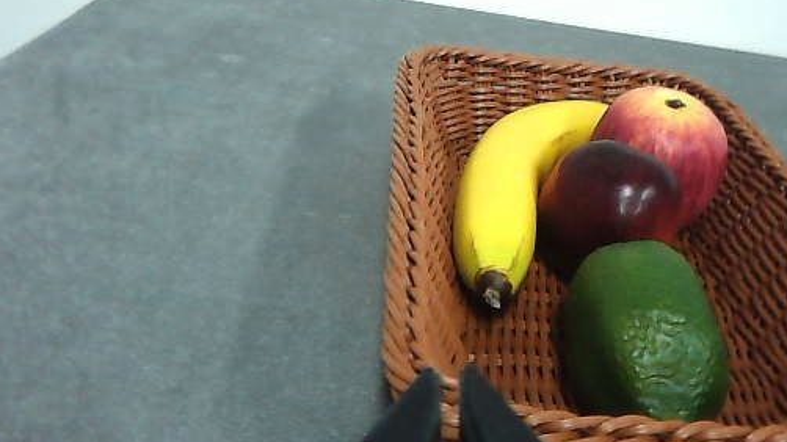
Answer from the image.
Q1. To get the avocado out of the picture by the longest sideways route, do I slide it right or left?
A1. Left.

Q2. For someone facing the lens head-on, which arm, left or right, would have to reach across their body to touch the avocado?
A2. Right.

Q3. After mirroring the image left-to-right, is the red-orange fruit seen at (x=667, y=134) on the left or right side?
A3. Left.

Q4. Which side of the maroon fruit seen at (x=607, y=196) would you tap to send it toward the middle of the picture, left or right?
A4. Right.

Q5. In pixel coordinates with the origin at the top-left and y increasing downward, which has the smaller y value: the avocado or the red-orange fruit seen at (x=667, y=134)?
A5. The red-orange fruit.

